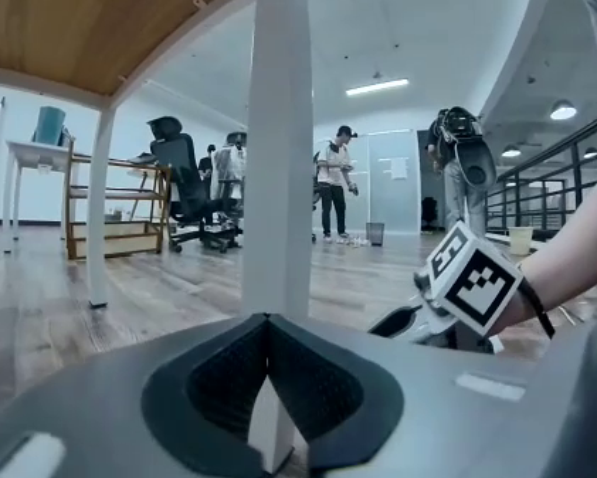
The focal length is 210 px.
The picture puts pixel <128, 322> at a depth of 500 mm.
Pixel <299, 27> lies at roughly 168 mm from the camera.
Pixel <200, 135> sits 4429 mm from the camera.
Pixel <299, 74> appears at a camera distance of 176 mm.
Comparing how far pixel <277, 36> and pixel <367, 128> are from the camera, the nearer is pixel <277, 36>.
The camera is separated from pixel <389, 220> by 4742 mm.
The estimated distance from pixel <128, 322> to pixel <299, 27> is 774 mm.
